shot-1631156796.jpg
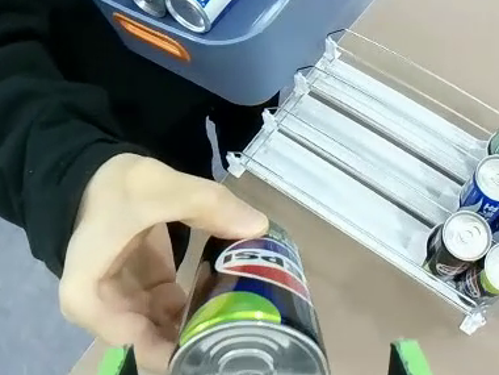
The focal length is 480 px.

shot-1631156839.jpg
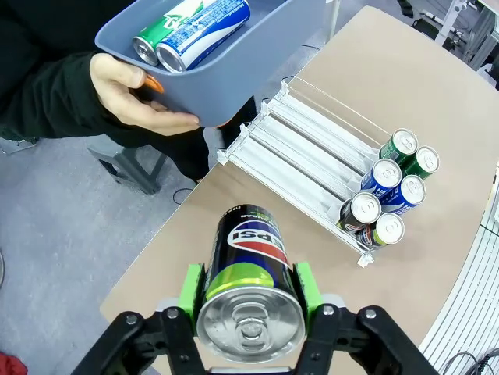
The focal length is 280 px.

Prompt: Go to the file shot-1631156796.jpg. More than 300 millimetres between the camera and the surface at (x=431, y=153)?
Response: yep

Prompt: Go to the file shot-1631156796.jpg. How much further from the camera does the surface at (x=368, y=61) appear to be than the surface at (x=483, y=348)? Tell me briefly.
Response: That's about 171 millimetres.

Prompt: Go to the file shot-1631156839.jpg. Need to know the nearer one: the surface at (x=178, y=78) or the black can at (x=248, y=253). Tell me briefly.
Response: Should be the black can at (x=248, y=253).

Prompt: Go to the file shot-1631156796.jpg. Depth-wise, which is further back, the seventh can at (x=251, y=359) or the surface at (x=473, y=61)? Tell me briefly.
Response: The surface at (x=473, y=61).

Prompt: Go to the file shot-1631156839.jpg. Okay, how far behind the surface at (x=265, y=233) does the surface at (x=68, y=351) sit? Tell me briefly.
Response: The surface at (x=68, y=351) is farther by 1088 millimetres.

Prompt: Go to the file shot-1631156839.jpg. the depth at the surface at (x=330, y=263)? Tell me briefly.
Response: It's roughly 524 millimetres from the lens.

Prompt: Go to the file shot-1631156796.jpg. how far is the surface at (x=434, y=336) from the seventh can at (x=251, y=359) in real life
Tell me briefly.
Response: 449 millimetres or so.

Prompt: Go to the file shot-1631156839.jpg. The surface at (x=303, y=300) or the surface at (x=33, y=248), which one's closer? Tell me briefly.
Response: the surface at (x=303, y=300)

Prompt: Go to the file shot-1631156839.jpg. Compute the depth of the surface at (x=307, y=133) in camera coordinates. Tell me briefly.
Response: About 606 millimetres from the camera.

